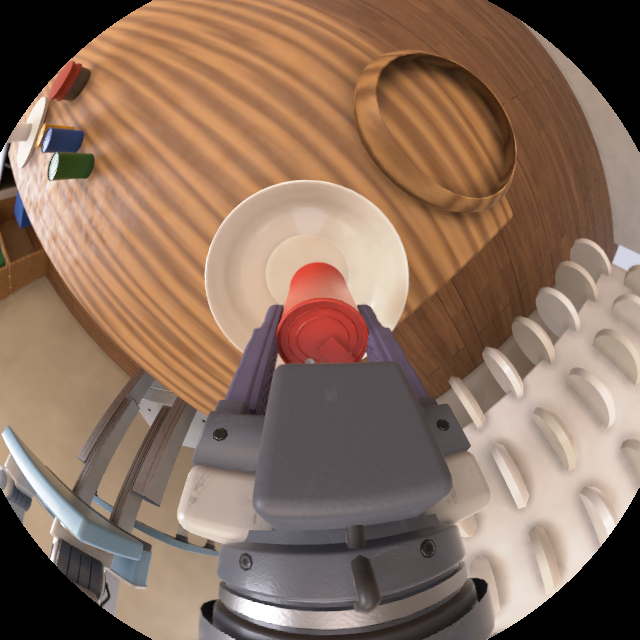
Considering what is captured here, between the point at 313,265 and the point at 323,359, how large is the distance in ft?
0.313

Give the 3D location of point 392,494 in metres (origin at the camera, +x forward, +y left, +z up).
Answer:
(0.023, -0.010, -0.025)

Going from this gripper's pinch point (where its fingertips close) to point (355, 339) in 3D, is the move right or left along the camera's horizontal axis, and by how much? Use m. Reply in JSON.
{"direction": "right", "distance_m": 0.022}

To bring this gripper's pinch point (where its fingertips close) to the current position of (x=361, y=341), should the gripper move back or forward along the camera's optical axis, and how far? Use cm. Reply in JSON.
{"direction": "back", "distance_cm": 3.2}

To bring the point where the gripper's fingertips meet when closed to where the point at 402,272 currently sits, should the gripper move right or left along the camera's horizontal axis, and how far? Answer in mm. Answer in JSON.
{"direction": "right", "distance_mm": 104}

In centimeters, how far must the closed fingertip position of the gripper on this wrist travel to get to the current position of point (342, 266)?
16.6

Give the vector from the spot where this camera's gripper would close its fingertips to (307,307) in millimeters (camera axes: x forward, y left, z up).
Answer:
(-44, 7, 3)

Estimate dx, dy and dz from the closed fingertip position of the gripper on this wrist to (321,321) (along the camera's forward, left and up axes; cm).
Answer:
(-4.0, -0.1, -0.5)

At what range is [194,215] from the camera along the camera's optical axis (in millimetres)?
271

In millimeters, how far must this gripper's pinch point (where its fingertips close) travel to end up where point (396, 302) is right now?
153

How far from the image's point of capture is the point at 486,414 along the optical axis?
65.0 cm

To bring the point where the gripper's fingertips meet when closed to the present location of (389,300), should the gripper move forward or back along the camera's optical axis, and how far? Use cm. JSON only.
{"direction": "forward", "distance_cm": 12.4}

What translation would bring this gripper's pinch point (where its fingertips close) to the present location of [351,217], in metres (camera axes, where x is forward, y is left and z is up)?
(0.091, -0.041, 0.129)

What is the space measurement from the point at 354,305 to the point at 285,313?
4.3cm

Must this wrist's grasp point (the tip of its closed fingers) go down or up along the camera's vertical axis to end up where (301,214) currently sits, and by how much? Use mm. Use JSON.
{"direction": "up", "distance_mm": 136}

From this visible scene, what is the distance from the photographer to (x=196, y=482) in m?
0.037

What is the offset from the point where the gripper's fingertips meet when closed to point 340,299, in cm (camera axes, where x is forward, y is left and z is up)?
(-4.3, -1.2, 0.7)

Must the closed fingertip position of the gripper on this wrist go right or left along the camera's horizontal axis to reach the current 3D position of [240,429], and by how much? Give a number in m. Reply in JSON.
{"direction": "left", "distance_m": 0.023}

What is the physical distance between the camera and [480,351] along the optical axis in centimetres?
141.8

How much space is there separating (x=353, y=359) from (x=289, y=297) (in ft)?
0.203
